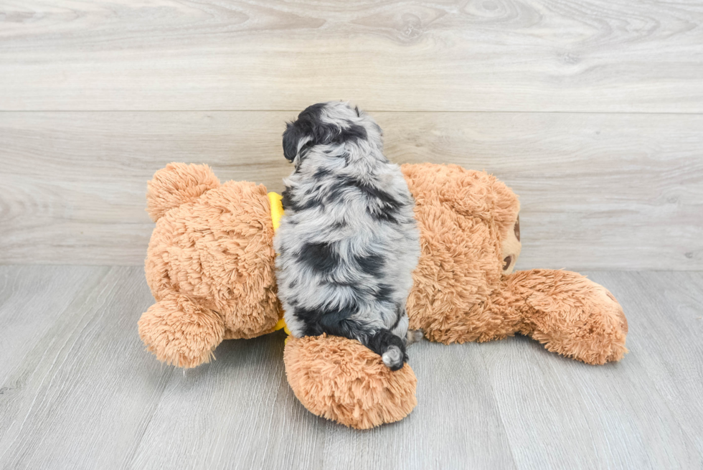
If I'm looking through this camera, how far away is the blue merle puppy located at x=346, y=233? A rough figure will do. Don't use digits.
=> sixty-one centimetres
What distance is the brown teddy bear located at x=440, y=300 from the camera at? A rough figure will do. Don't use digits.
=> sixty-nine centimetres
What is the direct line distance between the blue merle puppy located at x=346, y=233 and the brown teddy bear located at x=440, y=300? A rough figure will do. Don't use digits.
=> fifteen centimetres
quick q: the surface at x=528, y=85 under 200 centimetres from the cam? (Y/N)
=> Y
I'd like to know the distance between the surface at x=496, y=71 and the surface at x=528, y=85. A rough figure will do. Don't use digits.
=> four centimetres
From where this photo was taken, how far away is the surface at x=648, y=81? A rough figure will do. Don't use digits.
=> seventy-seven centimetres
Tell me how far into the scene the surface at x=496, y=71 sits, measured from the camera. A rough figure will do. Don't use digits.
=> seventy-seven centimetres
